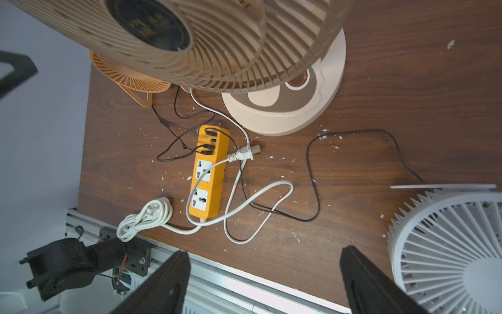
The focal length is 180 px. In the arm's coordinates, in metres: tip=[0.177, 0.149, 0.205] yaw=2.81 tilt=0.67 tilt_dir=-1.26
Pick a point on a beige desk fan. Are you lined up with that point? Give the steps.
Beige desk fan: pixel (263, 49)
Spot straight below the gripper: (310, 201)
Offset right in the picture ≈ -0.003 m
Offset up in the picture ≈ 0.119 m
Picture right, in the arm's axes = (cos(yaw), sin(yaw)) = (cos(2.81), sin(2.81)) = (-0.946, 0.326)
Picture up, in the arm's axes = (-sin(yaw), cos(yaw)) = (-0.326, -0.946)
Move = offset right × picture right + offset up × picture up = -0.003 × (-0.946, 0.326) + 0.119 × (-0.326, -0.946) = (-0.036, -0.114) m
Target = tip + move = (0.177, 0.149) + (-0.036, -0.114) = (0.141, 0.035) m
Length of the move = √((-0.036)² + (-0.114)²) = 0.120 m
Lined up (within 0.02 m)? 0.120 ≥ 0.02, so no
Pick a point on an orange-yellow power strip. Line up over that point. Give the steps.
Orange-yellow power strip: pixel (204, 205)
Spot straight below the gripper: (310, 201)
Offset right in the picture ≈ -0.175 m
Offset up in the picture ≈ -0.016 m
Picture right, in the arm's axes = (cos(yaw), sin(yaw)) = (cos(2.81), sin(2.81)) = (-0.946, 0.326)
Picture up, in the arm's axes = (-sin(yaw), cos(yaw)) = (-0.326, -0.946)
Move = offset right × picture right + offset up × picture up = -0.175 × (-0.946, 0.326) + (-0.016) × (-0.326, -0.946) = (0.171, -0.042) m
Target = tip + move = (0.177, 0.149) + (0.171, -0.042) = (0.348, 0.107) m
Length of the move = √(0.171² + (-0.042)²) = 0.176 m
Lined up before moving (within 0.02 m)? 0.176 ≥ 0.02, so no
